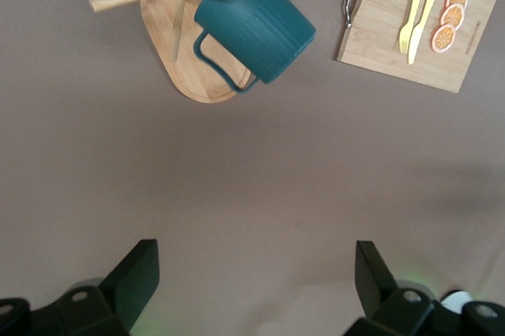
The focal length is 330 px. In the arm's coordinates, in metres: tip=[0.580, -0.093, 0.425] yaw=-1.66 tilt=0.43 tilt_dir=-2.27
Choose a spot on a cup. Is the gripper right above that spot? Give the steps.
Cup: pixel (247, 15)
Spot straight below the gripper: (177, 93)
Offset right in the image ≈ 0.051 m
Offset up in the image ≈ 0.116 m
Image right, in the arm's axes = (cos(yaw), sin(yaw)) = (cos(-1.66), sin(-1.66)) = (-0.089, -0.996)
Image up, in the arm's axes = (-sin(yaw), cos(yaw)) = (0.996, -0.089)
Move = offset right × image right + offset up × image up = 0.051 × (-0.089, -0.996) + 0.116 × (0.996, -0.089) = (0.111, -0.061) m
Target = tip + move = (0.580, -0.093) + (0.111, -0.061) = (0.691, -0.154) m
Distance to move = √(0.111² + (-0.061)²) = 0.127 m
Lined up (within 0.02 m)? 0.127 ≥ 0.02, so no
